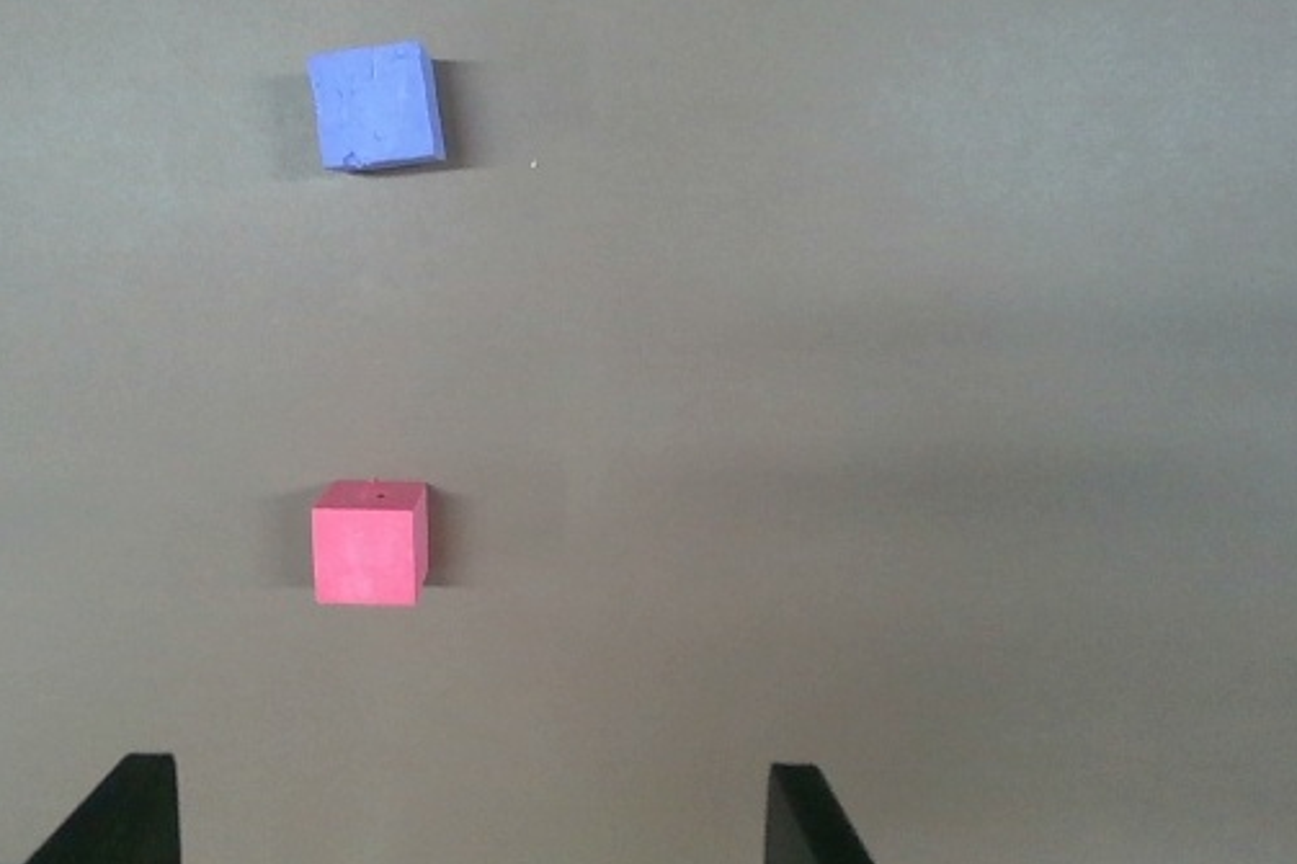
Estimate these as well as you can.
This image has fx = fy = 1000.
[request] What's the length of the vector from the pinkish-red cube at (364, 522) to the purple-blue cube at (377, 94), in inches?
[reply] 9.3 in or so.
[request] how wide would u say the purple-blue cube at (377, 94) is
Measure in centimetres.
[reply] I'd estimate 6.5 cm.
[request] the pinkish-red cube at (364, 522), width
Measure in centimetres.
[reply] About 6.6 cm across.
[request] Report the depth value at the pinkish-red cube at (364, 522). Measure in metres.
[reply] I'd estimate 0.578 m.
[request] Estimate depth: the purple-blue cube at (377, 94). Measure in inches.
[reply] About 20.8 in.
